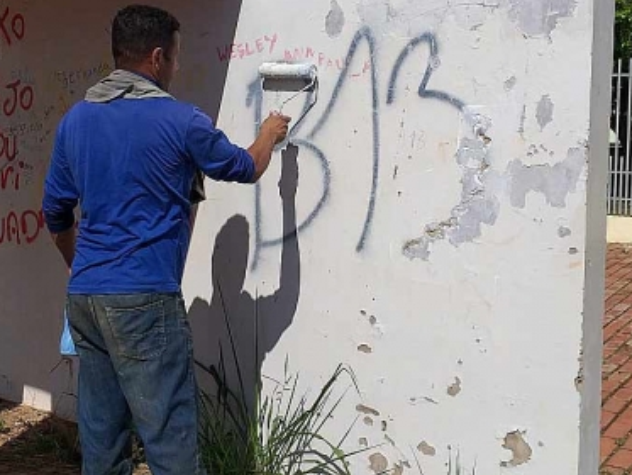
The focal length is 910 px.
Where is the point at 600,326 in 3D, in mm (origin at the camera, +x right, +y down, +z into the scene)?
(961, 301, 3120)

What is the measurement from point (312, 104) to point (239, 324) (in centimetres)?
101

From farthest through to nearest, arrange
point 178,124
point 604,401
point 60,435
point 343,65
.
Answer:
point 604,401 > point 60,435 > point 343,65 > point 178,124

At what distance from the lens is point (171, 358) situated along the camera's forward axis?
283cm

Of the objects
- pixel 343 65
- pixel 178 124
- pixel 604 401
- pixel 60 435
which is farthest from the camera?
pixel 604 401

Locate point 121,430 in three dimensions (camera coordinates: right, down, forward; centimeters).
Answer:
(-64, 63, 297)

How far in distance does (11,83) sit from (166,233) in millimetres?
2358

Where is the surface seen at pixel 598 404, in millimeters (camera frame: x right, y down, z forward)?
(969, 573, 3163)

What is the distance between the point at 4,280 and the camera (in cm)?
494

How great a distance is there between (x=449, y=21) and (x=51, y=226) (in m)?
1.55

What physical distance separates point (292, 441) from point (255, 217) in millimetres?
929

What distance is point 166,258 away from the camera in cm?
286

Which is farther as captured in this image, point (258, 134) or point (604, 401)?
point (604, 401)

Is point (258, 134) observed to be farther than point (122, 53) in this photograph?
Yes

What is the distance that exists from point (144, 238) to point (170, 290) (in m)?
0.19

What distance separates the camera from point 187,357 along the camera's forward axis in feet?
9.48

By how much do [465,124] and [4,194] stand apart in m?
2.81

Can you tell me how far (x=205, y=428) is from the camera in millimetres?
3806

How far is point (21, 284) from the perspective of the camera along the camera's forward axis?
485cm

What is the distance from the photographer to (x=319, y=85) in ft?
11.6

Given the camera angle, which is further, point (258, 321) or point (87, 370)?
point (258, 321)

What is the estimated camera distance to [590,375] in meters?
3.06

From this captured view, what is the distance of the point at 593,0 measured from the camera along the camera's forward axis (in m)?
2.85
